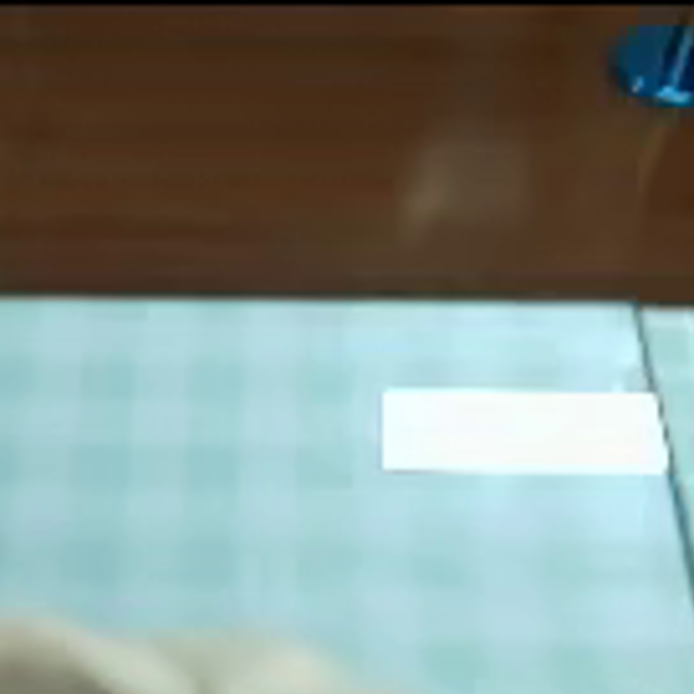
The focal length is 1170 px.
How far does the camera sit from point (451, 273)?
3.230ft

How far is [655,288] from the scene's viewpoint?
99.1 cm

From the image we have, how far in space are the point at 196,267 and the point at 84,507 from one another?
252 mm

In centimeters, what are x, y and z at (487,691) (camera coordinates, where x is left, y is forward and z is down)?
(-8.9, 72.8, 21.7)

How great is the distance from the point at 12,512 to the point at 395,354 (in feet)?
1.029

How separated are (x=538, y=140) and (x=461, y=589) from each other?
0.499 metres

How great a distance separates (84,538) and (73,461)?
0.066 m

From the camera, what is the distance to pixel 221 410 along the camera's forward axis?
86.2 centimetres

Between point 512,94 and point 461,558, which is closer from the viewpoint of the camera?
point 461,558

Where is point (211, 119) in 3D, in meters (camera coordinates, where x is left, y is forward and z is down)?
(0.125, 1.104, -0.208)

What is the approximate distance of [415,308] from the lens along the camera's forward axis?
0.943 m

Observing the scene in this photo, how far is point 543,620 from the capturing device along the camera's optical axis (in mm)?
770

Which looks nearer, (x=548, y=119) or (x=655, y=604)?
(x=655, y=604)

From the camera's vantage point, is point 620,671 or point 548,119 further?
point 548,119

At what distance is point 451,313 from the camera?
3.093 ft

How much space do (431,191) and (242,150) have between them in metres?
0.173

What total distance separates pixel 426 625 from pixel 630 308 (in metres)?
0.339

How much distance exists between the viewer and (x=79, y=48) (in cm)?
116.6

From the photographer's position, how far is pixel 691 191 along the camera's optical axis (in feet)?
3.565

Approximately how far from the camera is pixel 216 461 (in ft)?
2.728

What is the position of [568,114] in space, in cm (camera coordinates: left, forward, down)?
(-20.5, 115.6, -21.4)
